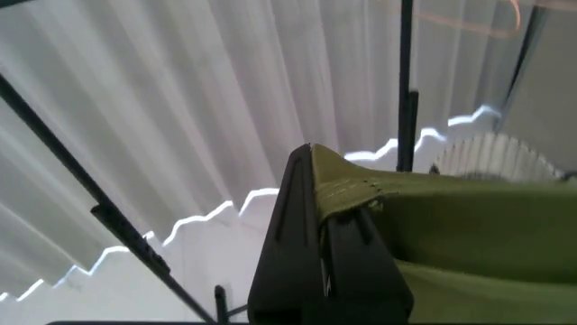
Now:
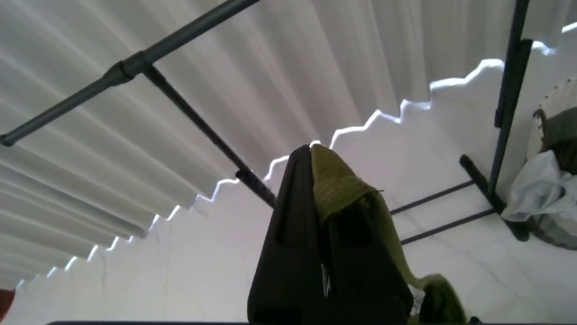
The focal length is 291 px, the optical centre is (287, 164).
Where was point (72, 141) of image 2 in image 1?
out of view
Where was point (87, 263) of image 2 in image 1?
out of view
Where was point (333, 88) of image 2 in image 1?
[249, 146]
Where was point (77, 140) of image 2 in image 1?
out of view
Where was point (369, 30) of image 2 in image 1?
[285, 92]
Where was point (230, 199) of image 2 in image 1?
[113, 271]
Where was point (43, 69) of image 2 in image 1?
out of view
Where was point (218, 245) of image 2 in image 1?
out of view
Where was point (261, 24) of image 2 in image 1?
[173, 67]
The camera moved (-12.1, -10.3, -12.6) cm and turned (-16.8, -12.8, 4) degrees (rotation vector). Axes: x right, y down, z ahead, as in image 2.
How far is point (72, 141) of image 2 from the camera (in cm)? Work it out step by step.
In image 1: out of view, so can't triangulate
Estimated depth ≈ 134.5 cm
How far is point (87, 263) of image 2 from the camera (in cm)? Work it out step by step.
In image 1: out of view, so can't triangulate
Estimated depth ≈ 202.5 cm
